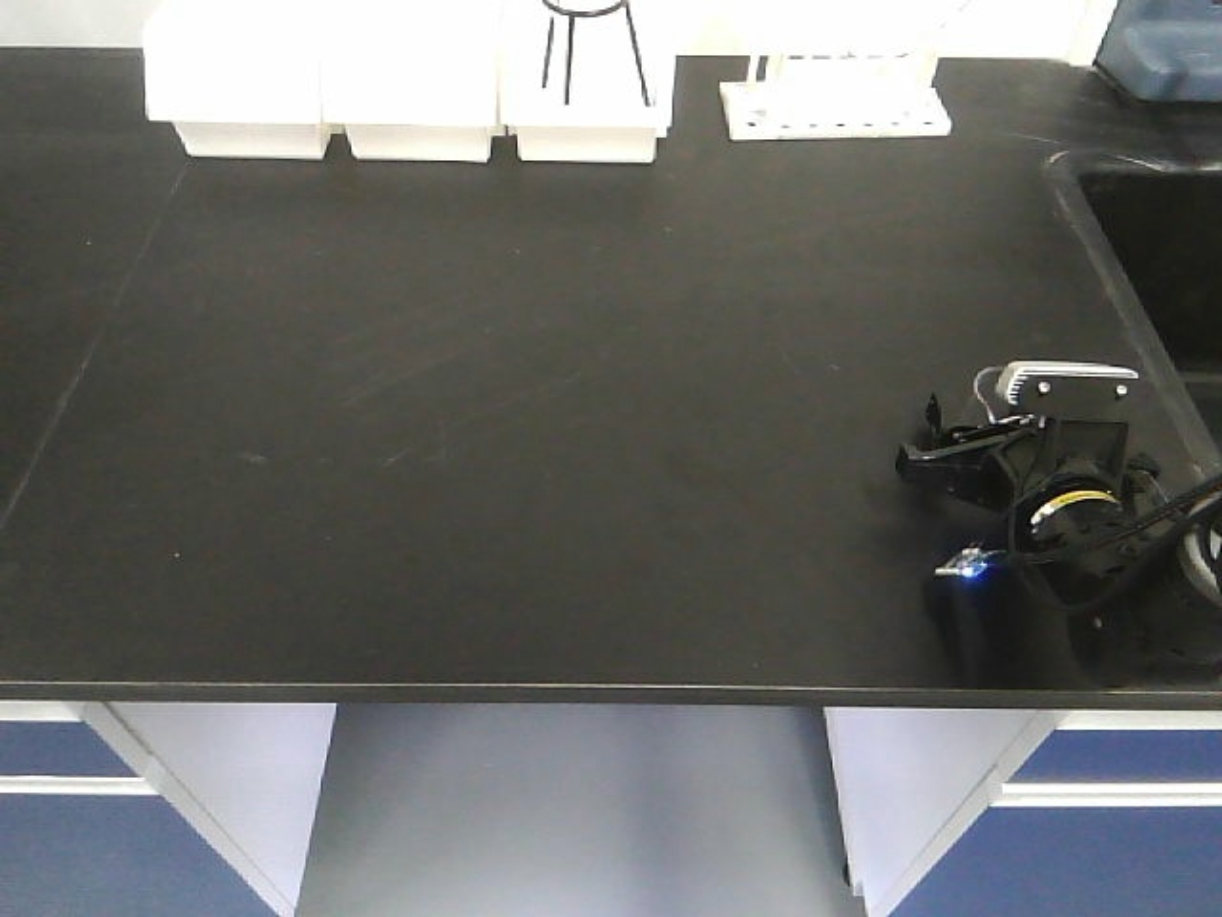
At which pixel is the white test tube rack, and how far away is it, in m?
(799, 96), 0.936 m
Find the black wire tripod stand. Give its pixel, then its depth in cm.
(632, 37), 101.3 cm
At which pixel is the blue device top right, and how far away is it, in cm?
(1150, 48), 94.8 cm
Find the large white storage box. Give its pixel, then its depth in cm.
(205, 62), 92.5 cm
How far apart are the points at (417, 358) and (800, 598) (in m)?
0.346
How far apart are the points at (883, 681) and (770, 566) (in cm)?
9.9
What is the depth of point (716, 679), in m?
0.563
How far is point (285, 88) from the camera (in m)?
0.990
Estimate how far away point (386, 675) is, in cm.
56.2
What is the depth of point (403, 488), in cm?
64.8
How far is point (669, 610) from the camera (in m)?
0.592
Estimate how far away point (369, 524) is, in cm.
63.1
